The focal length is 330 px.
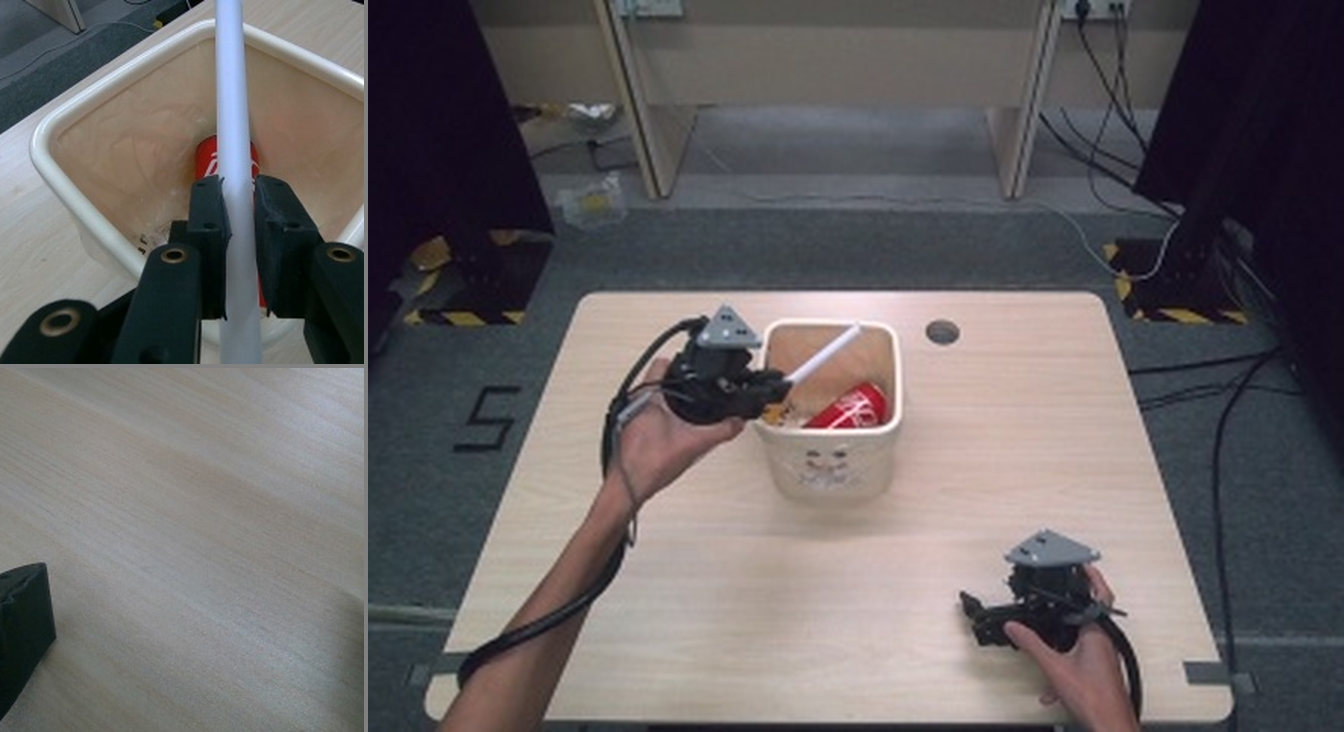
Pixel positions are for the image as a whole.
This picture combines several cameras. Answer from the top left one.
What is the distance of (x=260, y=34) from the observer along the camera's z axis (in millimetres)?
203

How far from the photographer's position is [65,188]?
153mm

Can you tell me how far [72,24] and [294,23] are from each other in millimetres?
1441

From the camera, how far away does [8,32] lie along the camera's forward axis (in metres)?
1.69

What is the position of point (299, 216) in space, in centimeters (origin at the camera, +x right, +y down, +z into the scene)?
(2.9, 0.9, 8.0)

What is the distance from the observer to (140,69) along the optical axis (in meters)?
0.20

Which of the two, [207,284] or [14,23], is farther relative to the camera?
[14,23]

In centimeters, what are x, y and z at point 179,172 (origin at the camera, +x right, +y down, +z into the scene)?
(-0.1, -0.9, 28.8)

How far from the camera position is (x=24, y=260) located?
306 mm

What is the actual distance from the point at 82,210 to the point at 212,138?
0.502 feet

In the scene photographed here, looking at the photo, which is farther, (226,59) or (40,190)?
(40,190)

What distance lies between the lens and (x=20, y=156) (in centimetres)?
37.4

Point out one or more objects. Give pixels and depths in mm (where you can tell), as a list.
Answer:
- red can (210, 155)
- white tube (234, 114): 116 mm
- bin (54, 137): 178 mm

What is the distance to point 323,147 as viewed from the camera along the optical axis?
22.6 cm

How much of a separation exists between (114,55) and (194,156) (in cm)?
137.6

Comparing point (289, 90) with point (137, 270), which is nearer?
point (137, 270)

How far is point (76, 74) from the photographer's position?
1460 millimetres

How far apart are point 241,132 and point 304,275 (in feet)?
0.18
